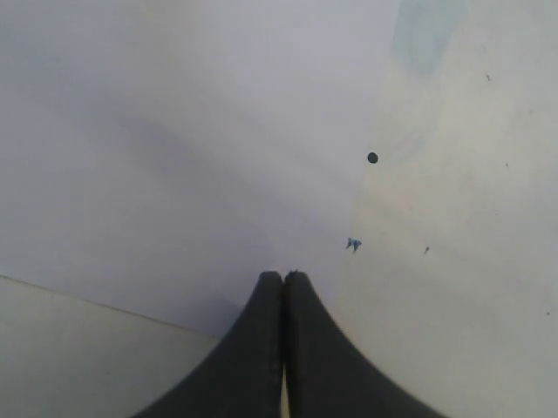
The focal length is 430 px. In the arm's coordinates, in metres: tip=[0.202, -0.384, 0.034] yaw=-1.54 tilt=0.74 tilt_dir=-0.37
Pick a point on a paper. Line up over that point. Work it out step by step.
Paper: pixel (173, 131)
Where the gripper would land: (278, 304)
Offset right in the image ≈ -0.033 m
Offset up in the image ≈ 0.050 m
Image right, in the arm's axes = (cos(yaw), sin(yaw)) = (cos(-1.54), sin(-1.54)) = (0.031, -1.000)
Image up, in the arm's axes = (-sin(yaw), cos(yaw)) = (1.000, 0.031)
Move = offset right × image right + offset up × image up = -0.033 × (0.031, -1.000) + 0.050 × (1.000, 0.031) = (0.049, 0.035) m
New position = tip + move = (0.202, -0.384) + (0.049, 0.035) = (0.251, -0.349) m
Distance to move = √(0.049² + 0.035²) = 0.060 m
Lined up already (within 0.02 m)? 0.060 ≥ 0.02, so no
